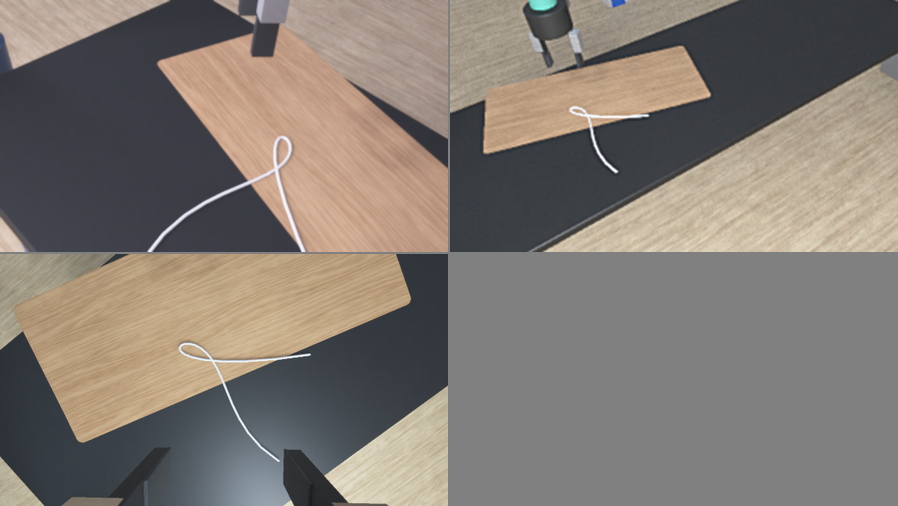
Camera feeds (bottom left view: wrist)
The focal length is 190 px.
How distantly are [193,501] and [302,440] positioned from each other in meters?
0.23

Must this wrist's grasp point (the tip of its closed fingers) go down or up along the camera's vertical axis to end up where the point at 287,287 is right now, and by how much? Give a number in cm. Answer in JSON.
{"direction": "up", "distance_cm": 20.1}

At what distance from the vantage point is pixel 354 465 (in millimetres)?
1076

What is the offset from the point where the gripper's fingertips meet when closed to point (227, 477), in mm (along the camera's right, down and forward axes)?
(5, 129, 242)

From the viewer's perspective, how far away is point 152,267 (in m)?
0.32

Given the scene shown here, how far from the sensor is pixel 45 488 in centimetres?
34.5

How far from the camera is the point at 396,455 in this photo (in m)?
1.07

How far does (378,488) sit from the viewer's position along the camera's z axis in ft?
3.56

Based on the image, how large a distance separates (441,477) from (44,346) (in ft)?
5.98

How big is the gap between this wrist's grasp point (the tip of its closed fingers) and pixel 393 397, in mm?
378

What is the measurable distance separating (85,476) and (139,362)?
229 millimetres

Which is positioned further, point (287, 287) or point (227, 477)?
point (227, 477)

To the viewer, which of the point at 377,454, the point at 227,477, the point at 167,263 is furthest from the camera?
the point at 377,454

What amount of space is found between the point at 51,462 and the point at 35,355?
191mm

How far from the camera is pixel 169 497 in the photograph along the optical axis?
1.140 ft

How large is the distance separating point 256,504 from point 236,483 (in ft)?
0.18

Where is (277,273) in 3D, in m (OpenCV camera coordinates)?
(0.090, -0.179, 0.320)

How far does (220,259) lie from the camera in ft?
1.04

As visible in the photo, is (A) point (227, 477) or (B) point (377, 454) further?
(B) point (377, 454)

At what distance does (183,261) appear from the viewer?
12.49 inches

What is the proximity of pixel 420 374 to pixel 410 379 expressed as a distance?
0.76 inches

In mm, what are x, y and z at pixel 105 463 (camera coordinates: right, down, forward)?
(-213, 149, 342)

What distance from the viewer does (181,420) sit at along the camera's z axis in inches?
13.28

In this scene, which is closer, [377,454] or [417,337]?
[417,337]

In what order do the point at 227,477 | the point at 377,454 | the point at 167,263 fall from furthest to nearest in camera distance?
the point at 377,454, the point at 227,477, the point at 167,263

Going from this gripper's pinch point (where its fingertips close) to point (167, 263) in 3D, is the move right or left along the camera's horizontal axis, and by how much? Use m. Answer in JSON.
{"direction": "left", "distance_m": 0.095}

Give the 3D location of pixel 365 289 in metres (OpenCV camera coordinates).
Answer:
(0.240, -0.152, 0.323)
